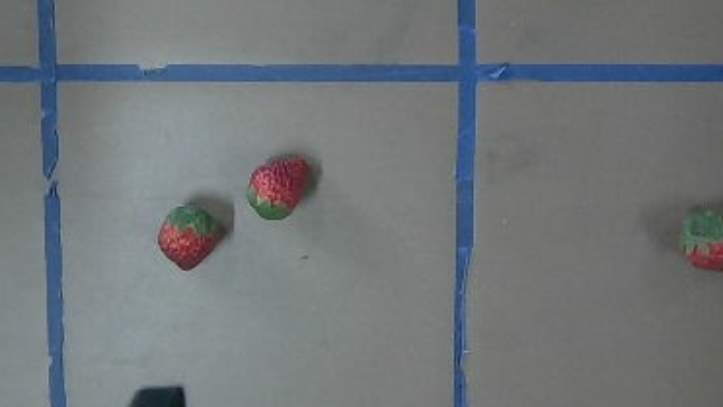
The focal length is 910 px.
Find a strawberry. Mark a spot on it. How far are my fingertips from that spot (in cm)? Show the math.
Where the fingertips would meet: pixel (457, 404), depth ≈ 16.0 cm
Strawberry: pixel (188, 236), depth ≈ 50.3 cm
Ahead = object depth - fingertip depth = 50.3 - 16.0 = 34.3 cm
Right of the fingertips ≈ -12.4 cm
Down from the fingertips ≈ 3.0 cm
Total distance = √(ahead² + right² + down²) = √(34.3² + (-12.4)² + 3.0²) = 36.6 cm
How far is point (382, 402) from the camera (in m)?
0.53
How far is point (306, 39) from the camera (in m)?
0.52
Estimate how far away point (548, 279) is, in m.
0.52
